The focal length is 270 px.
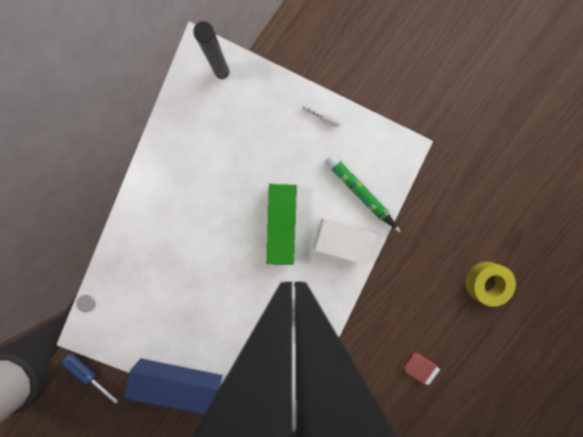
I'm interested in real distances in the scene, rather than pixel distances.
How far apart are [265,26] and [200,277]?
47.84 inches

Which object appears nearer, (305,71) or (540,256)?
(305,71)

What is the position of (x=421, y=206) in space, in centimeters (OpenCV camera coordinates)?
(18.9, -1.7, 39.3)

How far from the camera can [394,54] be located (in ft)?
1.22

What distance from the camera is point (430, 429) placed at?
16.67 inches

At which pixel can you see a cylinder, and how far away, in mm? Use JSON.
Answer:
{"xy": [211, 49], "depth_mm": 290}

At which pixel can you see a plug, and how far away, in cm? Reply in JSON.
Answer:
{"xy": [322, 116], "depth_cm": 36.3}

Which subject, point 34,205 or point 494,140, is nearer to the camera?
point 494,140

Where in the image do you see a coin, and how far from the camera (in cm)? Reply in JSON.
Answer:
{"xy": [85, 303], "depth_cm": 38.0}

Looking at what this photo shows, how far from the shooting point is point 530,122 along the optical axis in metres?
0.39

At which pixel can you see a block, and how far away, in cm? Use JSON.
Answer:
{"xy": [281, 224], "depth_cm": 34.9}

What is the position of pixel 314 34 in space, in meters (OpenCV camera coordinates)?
(0.032, -0.249, 0.367)

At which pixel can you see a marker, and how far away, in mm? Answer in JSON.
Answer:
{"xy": [360, 190], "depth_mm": 367}

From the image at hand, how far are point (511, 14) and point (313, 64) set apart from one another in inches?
11.20

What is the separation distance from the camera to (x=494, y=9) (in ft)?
1.23

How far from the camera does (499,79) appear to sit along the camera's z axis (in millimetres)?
382

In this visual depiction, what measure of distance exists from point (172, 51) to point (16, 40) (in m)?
0.40

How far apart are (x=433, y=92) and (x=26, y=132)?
75.2 centimetres

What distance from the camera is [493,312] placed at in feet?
1.35

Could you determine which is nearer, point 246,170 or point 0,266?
point 246,170

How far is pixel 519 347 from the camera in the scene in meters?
0.42

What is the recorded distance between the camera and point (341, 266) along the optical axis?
393 mm
